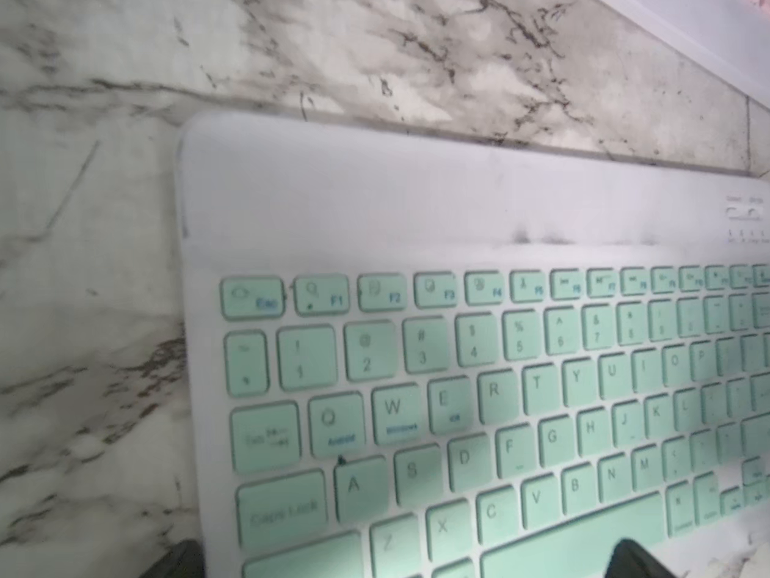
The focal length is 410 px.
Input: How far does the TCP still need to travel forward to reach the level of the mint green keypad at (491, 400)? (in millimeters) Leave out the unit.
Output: 36
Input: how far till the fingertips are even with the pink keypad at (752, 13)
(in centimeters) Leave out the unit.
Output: 16.0
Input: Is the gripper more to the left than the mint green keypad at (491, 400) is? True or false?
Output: True.
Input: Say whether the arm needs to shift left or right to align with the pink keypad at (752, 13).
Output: right
